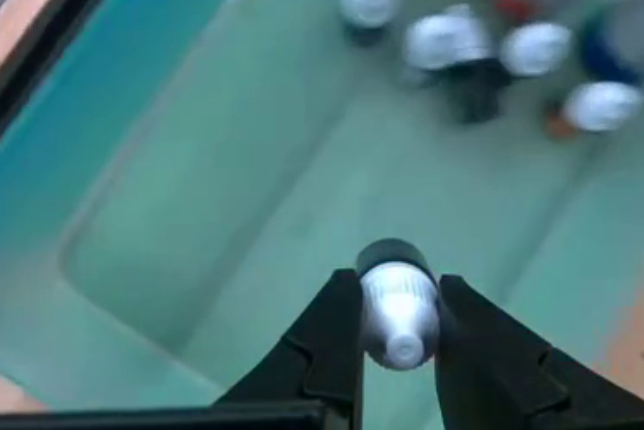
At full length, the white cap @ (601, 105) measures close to one inch.
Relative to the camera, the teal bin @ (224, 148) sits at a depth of nine inches.
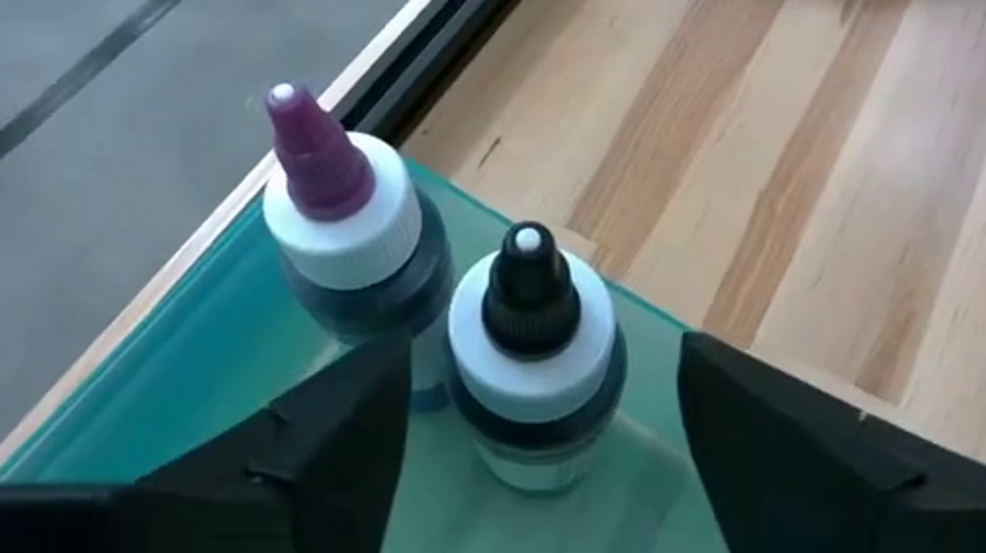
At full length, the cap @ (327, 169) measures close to one inch.
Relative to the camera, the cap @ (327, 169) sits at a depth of four inches.
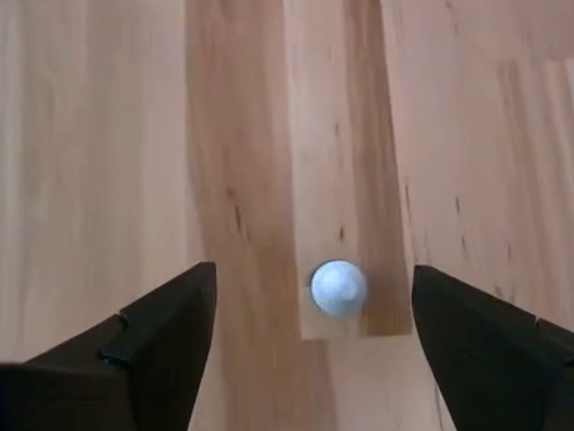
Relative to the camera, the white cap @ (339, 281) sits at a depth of five inches.
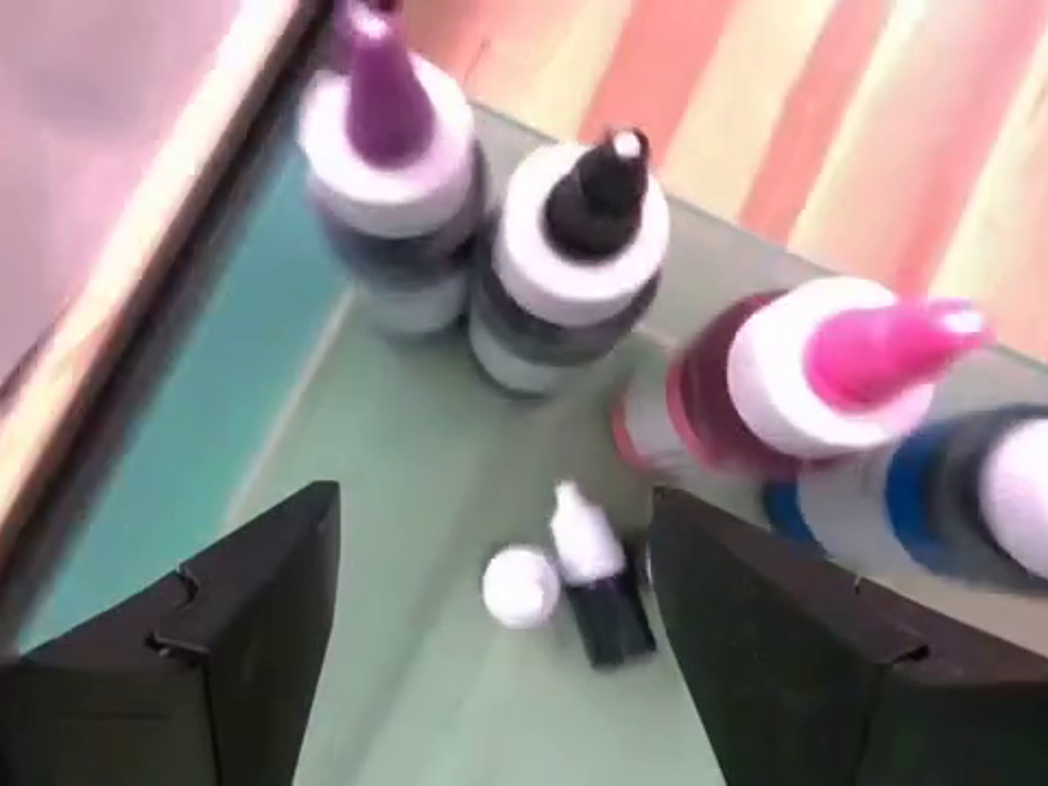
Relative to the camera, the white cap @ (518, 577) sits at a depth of six inches.
